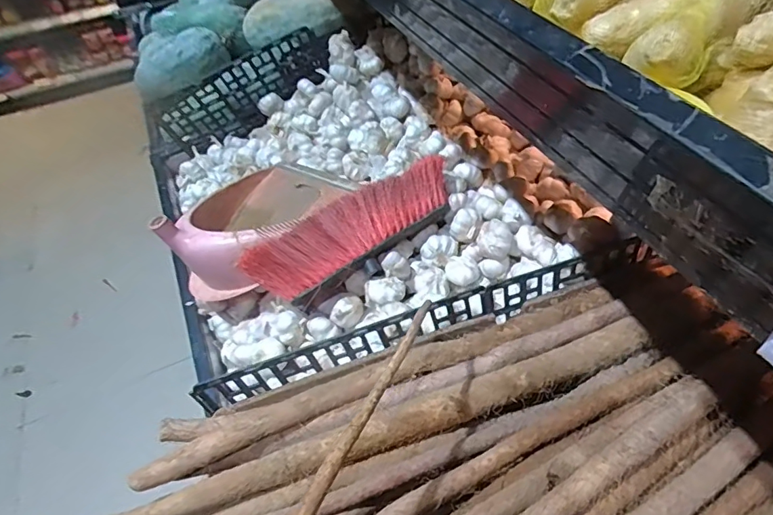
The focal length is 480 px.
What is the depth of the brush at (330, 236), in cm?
69.9
